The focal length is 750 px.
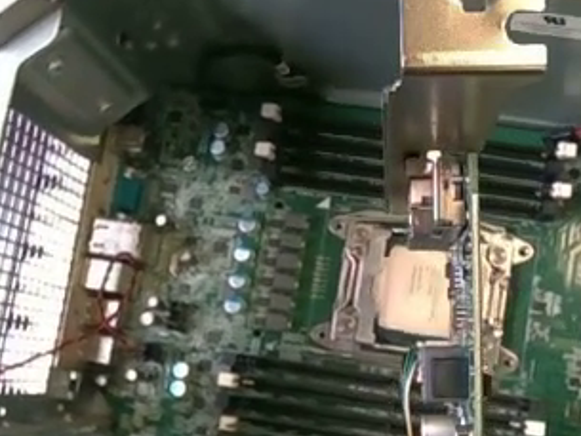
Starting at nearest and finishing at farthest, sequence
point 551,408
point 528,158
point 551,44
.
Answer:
point 551,44
point 551,408
point 528,158

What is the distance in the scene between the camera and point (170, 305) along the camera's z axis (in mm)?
382

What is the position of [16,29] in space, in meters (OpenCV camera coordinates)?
(-0.093, -0.064, 0.276)

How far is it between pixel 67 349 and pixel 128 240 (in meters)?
0.06

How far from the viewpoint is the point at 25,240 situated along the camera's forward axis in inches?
12.62

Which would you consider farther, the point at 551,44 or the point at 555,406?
the point at 555,406

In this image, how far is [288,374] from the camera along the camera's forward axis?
0.37 m

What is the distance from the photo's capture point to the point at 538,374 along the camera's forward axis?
1.148 ft

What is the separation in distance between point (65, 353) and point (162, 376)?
0.05 m

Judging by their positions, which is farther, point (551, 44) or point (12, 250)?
point (12, 250)

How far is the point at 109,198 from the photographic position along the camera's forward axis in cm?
39.1

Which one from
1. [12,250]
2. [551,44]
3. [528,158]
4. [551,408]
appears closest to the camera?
[551,44]

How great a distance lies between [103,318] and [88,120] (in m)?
0.10

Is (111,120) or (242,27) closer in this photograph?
(242,27)

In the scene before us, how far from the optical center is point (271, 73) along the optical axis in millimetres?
375

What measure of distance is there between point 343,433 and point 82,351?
13.4 centimetres

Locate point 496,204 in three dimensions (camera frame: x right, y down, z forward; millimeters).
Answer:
(103, -7, 368)

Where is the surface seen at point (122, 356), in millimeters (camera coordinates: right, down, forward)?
(-84, 71, 385)

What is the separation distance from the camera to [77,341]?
371 mm

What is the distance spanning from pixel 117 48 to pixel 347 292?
0.15 metres

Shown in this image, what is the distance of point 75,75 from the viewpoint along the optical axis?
0.31 meters

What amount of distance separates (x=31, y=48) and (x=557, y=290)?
0.25 meters

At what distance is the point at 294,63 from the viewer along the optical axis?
36.3cm
